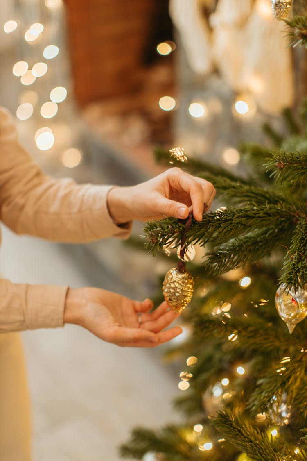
<question>Which is nearer in depth, the spot at 237,323 or the spot at 45,233?</question>
<answer>Weighing the spot at 237,323 against the spot at 45,233 for camera distance, the nearer is the spot at 237,323.</answer>
<question>What's the distance to the brown ribbon loop from the camera position?</question>
<answer>The brown ribbon loop sits 41.2 in from the camera.</answer>
<question>farther from camera: the pine branch seen at 218,225 or the spot at 162,315?</question>
<answer>Ranking the pine branch seen at 218,225 and the spot at 162,315 by depth, the farther comes out as the spot at 162,315.</answer>
<question>Is the spot at 89,317 more than 20 in from where the picture was taken?</question>
<answer>Yes</answer>
<question>In the actual world, the pine branch seen at 218,225 is how far from the brown ribbon loop seen at 184,244?</question>
<answer>The distance from the pine branch seen at 218,225 to the brown ribbon loop seen at 184,244 is 2.3 in.</answer>
